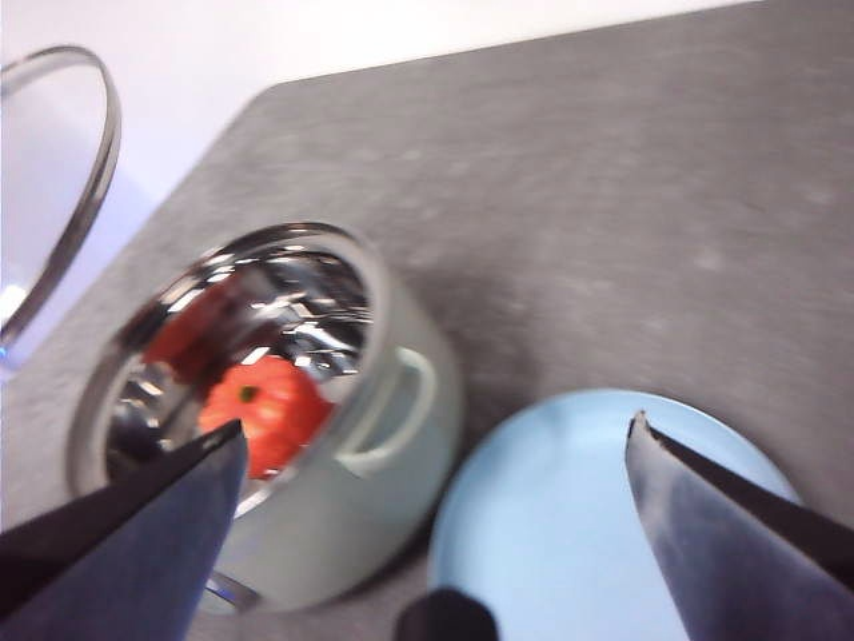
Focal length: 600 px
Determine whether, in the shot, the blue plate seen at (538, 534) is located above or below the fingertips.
Below.
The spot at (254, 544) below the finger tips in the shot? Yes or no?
Yes.
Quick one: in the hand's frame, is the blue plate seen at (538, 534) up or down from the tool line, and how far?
18.1 centimeters down.
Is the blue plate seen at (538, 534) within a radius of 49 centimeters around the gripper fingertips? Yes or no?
Yes.
